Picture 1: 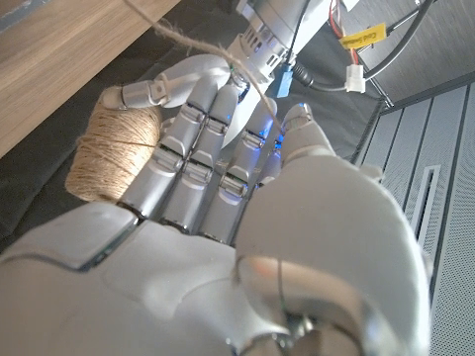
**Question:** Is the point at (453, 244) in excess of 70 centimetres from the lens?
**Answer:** Yes

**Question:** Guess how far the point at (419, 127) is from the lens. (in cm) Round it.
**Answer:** About 183 centimetres.

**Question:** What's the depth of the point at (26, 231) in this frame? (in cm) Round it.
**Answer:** About 43 centimetres.

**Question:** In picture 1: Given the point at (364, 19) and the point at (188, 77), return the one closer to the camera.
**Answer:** The point at (188, 77) is closer to the camera.

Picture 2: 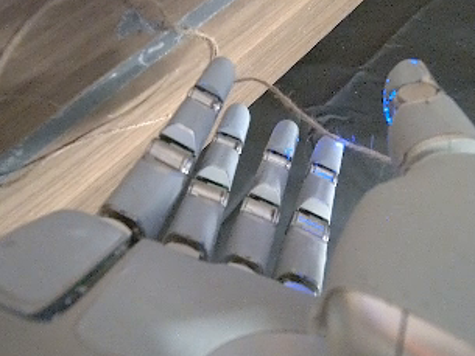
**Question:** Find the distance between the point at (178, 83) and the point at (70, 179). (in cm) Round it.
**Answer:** About 9 centimetres apart.

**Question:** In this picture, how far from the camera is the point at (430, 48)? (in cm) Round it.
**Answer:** Close to 57 centimetres.

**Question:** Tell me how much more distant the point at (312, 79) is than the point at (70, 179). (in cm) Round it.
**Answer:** Around 28 centimetres deeper.

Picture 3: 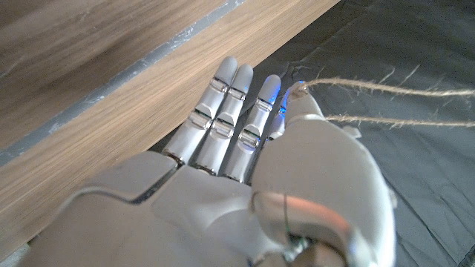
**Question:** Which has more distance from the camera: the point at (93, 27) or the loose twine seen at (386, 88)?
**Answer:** It would be the loose twine seen at (386, 88).

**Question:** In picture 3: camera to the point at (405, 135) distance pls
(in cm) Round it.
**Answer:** I'd say 52 centimetres.

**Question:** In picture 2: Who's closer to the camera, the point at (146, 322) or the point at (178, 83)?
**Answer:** Going with the point at (146, 322).

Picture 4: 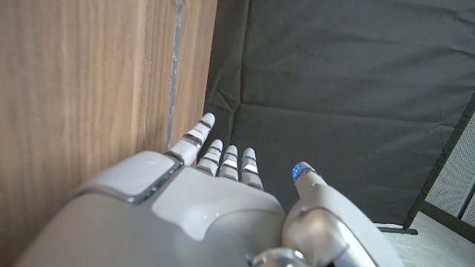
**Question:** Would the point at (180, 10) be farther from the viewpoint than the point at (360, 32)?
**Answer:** No

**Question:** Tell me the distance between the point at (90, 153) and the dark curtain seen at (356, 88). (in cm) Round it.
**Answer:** It comes to 61 centimetres.

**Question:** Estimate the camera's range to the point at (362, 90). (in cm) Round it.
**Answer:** 50 centimetres or so.

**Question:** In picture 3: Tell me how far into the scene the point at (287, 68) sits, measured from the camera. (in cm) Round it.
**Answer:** It's 51 centimetres away.

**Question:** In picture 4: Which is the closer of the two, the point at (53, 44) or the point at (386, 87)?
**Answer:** The closer one is the point at (53, 44).

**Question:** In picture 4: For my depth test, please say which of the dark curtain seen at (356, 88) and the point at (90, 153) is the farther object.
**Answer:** My answer is the dark curtain seen at (356, 88).

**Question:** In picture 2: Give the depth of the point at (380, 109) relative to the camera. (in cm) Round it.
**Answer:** About 51 centimetres.

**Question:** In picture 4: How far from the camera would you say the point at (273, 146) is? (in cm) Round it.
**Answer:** 54 centimetres or so.

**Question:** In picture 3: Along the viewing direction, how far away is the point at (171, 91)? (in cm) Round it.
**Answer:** It's about 29 centimetres away.

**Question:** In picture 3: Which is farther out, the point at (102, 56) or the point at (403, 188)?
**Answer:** That would be the point at (403, 188).

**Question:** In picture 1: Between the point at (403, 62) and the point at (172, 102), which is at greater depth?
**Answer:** The point at (403, 62) is further.

